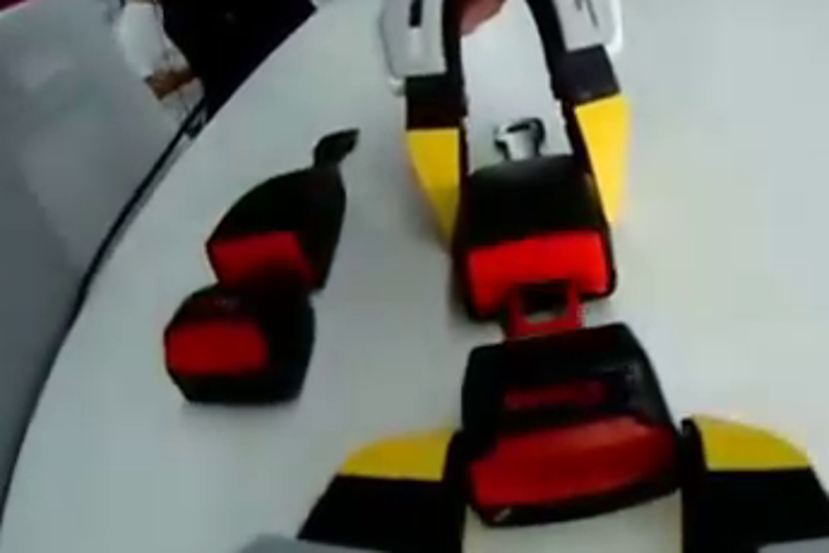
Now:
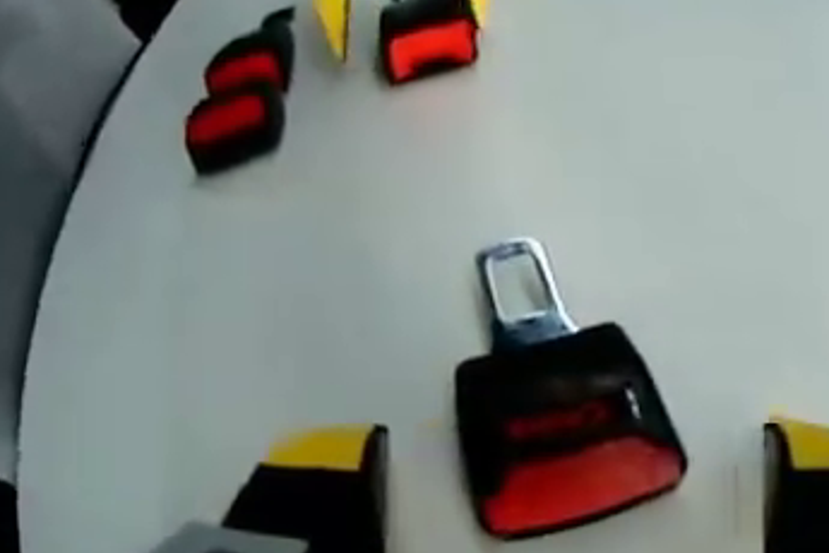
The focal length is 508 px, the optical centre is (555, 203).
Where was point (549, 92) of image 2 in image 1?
[729, 356]
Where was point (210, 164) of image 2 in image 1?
[202, 394]
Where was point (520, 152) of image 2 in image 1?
hidden
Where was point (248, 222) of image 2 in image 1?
[248, 520]
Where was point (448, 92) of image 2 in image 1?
hidden
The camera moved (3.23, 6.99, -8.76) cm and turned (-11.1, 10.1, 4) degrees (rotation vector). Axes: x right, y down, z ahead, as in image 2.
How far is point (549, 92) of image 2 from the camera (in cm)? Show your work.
Same point in image 1: (729, 356)
Lens distortion: too large to triangulate
Depth by eye: about 24.8 cm
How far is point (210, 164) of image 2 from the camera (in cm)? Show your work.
Same point in image 1: (202, 394)
Lens distortion: too large to triangulate
Depth by eye: about 20.6 cm
